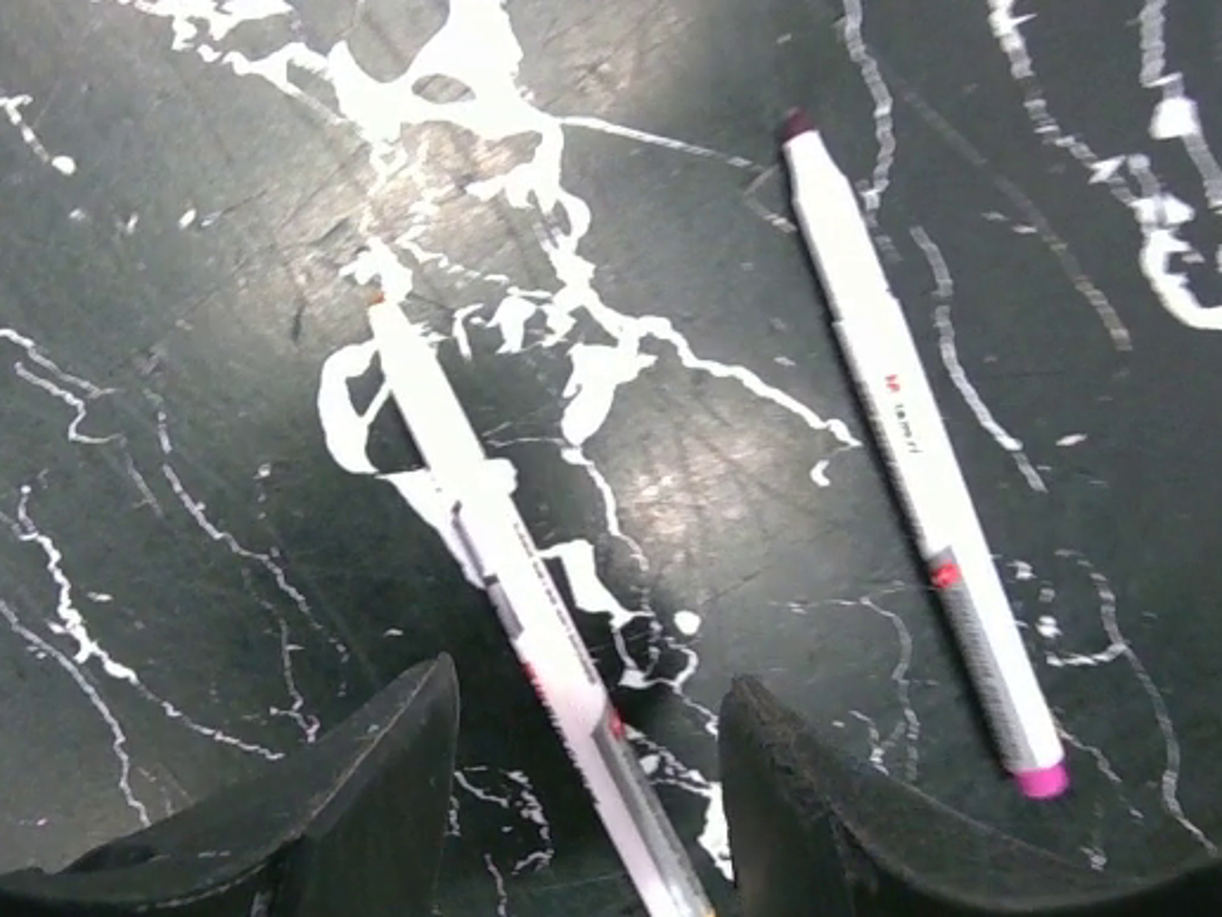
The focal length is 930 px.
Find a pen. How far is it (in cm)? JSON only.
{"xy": [872, 325], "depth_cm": 15.2}
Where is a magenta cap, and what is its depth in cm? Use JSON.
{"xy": [1040, 783], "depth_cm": 17.6}
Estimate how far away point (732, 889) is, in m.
0.180
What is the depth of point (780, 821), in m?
0.099
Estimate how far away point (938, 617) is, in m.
0.175
